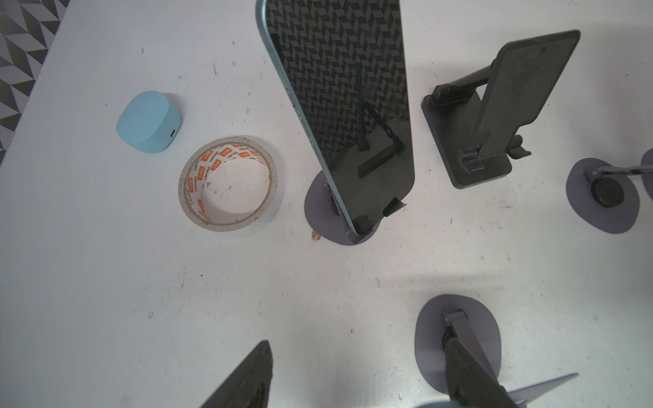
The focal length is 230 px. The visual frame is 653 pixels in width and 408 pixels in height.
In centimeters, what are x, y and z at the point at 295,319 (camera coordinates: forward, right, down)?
(21.5, -5.3, 8.6)

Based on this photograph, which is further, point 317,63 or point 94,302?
point 94,302

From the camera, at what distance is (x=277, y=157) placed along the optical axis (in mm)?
258

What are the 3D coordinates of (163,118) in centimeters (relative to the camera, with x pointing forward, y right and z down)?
(23.6, -19.5, -10.1)

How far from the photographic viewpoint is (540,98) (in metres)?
0.20

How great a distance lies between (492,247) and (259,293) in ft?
0.80

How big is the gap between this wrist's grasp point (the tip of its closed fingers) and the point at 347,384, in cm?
13.8

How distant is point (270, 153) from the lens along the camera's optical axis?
25.9 centimetres

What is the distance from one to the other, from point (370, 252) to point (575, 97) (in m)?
0.34

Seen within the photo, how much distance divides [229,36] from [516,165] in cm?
39.6

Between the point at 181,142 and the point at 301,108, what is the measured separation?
227mm

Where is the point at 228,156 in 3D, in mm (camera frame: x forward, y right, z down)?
(249, -135, -67)

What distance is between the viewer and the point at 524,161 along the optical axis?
0.903ft

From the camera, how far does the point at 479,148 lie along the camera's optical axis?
0.23 m

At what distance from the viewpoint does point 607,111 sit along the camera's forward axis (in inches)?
11.92

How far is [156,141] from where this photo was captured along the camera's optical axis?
23.8 centimetres

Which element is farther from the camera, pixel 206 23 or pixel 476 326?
pixel 206 23

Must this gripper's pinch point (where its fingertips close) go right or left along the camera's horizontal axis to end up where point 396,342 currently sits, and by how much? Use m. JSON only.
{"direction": "right", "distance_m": 0.043}

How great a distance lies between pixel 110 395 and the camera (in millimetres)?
192

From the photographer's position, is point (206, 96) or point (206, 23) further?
point (206, 23)

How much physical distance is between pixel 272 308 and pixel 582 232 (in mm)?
342

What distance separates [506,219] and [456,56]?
22.0 centimetres

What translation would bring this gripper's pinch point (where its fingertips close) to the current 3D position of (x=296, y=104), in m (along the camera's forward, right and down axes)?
(0.014, -0.025, -0.103)

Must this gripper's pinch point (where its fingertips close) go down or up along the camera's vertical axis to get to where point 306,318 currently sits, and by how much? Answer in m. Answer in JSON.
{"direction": "down", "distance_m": 0.035}

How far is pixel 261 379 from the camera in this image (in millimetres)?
79

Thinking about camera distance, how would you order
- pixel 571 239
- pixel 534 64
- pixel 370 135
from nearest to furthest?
pixel 370 135
pixel 534 64
pixel 571 239

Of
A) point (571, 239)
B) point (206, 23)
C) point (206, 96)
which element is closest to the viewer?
point (571, 239)
